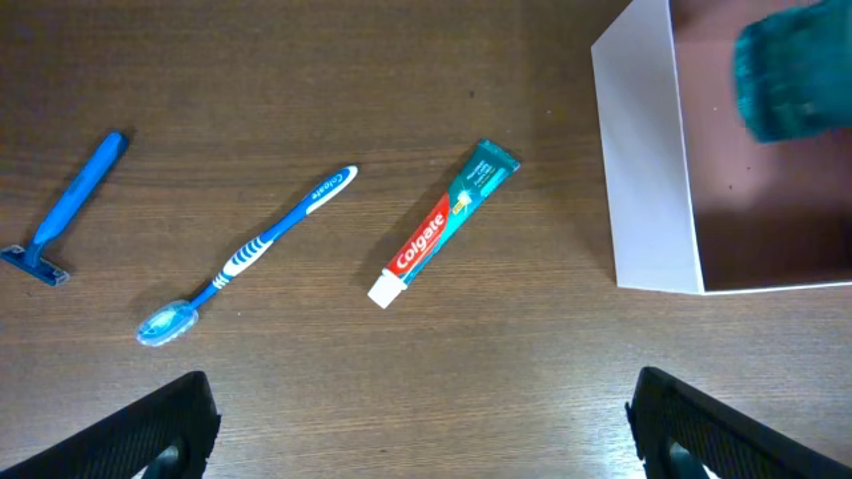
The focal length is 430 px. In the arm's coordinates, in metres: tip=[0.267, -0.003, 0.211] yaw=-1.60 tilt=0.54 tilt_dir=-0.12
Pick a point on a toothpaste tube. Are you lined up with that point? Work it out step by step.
Toothpaste tube: pixel (493, 165)
Spot straight below the gripper: (409, 312)
Offset right in the image ≈ 0.060 m
Offset up in the image ≈ 0.108 m
Image right, in the arm's axes = (cos(yaw), sin(yaw)) = (cos(-1.60), sin(-1.60)) = (-0.029, -1.000)
Image up, in the arm's axes = (-sin(yaw), cos(yaw)) = (1.000, -0.029)
Move = offset right × image right + offset up × image up = 0.060 × (-0.029, -1.000) + 0.108 × (1.000, -0.029) = (0.106, -0.063) m
Goal = tip + move = (0.267, -0.003) + (0.106, -0.063) = (0.373, -0.066) m
Distance to move = √(0.106² + (-0.063)²) = 0.123 m
Lined up (within 0.02 m)? 0.123 ≥ 0.02, so no
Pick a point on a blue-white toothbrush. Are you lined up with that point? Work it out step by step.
Blue-white toothbrush: pixel (173, 319)
Spot straight below the gripper: (409, 312)
Offset right in the image ≈ -0.158 m
Offset up in the image ≈ -0.005 m
Image right, in the arm's axes = (cos(yaw), sin(yaw)) = (cos(-1.60), sin(-1.60)) = (-0.029, -1.000)
Image up, in the arm's axes = (-sin(yaw), cos(yaw)) = (1.000, -0.029)
Move = offset right × image right + offset up × image up = -0.158 × (-0.029, -1.000) + (-0.005) × (1.000, -0.029) = (0.000, 0.158) m
Goal = tip + move = (0.267, -0.003) + (0.000, 0.158) = (0.267, 0.155) m
Distance to move = √(0.000² + 0.158²) = 0.158 m
Lined up (within 0.02 m)? 0.158 ≥ 0.02, so no
